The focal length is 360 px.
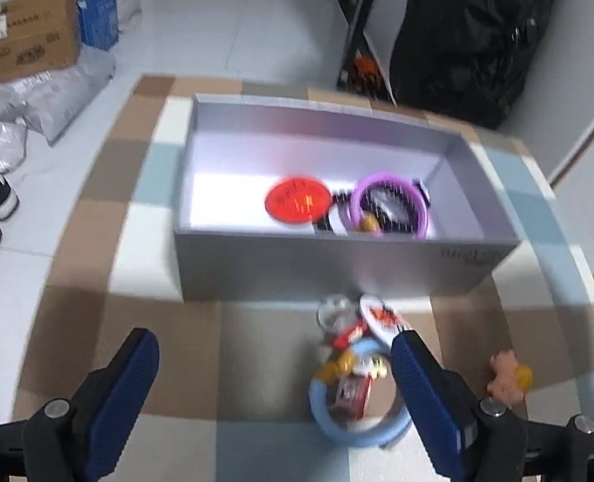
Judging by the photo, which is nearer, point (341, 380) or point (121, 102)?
point (341, 380)

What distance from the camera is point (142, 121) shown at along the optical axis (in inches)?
10.02

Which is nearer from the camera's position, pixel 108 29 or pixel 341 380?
pixel 341 380

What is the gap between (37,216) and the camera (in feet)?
2.100

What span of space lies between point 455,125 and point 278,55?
106.4 cm

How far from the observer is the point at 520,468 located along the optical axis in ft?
0.163

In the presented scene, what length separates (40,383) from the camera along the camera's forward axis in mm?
133

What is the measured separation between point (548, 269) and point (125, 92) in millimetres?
1107

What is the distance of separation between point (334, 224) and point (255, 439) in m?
0.139

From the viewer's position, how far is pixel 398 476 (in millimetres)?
146

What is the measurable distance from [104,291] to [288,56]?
50.59 inches

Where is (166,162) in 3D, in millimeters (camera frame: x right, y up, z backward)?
(-90, 55, -234)

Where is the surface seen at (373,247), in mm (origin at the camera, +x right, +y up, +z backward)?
(34, -3, -155)

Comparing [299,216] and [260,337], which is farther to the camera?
[299,216]

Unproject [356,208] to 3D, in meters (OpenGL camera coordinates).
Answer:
(0.037, 0.021, -0.221)

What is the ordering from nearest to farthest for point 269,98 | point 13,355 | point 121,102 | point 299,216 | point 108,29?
point 299,216 < point 269,98 < point 13,355 < point 121,102 < point 108,29

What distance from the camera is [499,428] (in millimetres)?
63

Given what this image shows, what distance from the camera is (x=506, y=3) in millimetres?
343

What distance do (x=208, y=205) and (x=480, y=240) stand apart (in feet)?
0.524

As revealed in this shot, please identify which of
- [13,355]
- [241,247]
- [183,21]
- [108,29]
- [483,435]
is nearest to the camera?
[483,435]

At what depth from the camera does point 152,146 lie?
0.240 meters

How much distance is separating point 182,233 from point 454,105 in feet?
1.707

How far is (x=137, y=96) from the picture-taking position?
0.895 feet
